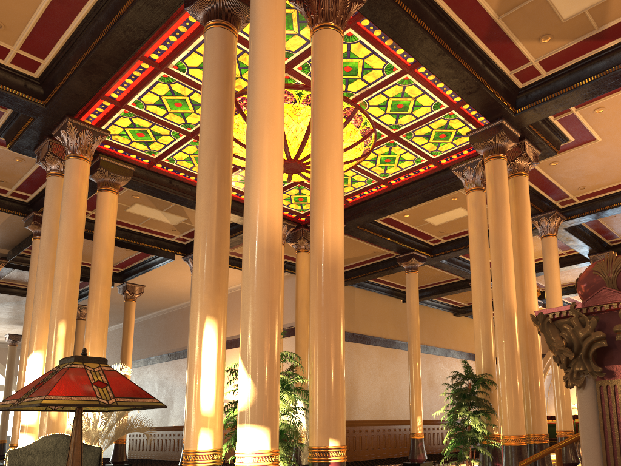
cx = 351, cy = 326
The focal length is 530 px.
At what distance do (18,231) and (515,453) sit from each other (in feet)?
44.0

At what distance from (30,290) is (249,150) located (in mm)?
9010

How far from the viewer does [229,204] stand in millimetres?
5414

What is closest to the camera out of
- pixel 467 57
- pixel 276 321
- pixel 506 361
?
pixel 276 321

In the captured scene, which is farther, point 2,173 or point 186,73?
point 2,173

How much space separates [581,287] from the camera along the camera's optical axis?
5.77 feet

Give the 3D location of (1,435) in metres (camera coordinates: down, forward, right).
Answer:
(5.04, 24.52, -16.23)

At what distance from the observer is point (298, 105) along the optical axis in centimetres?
806

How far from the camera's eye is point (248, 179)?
4.75 meters

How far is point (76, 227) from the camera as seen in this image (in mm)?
8096

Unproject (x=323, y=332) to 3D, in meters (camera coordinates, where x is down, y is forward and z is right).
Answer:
(0.06, 5.07, -0.27)

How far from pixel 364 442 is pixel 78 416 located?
17.1 m

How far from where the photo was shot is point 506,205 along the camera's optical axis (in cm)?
845

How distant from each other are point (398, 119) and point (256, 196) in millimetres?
5088

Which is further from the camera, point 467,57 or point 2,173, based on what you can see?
point 2,173

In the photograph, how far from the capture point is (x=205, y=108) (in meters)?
5.49

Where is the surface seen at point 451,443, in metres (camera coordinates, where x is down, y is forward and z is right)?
(1.86, 8.39, 1.61)

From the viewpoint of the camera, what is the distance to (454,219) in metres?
13.3

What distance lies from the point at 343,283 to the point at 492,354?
473 cm

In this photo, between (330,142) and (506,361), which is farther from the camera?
(506,361)

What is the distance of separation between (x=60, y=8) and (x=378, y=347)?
47.2 feet

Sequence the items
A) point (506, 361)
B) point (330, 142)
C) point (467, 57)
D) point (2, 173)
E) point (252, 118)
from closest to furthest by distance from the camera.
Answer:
point (252, 118) → point (330, 142) → point (467, 57) → point (506, 361) → point (2, 173)

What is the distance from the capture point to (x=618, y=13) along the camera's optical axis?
265 inches
